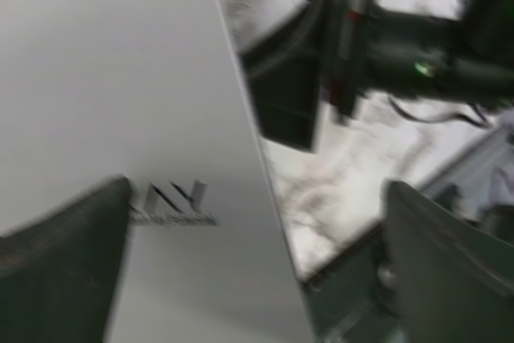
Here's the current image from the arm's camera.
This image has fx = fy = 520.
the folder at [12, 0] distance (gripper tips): 87 mm.
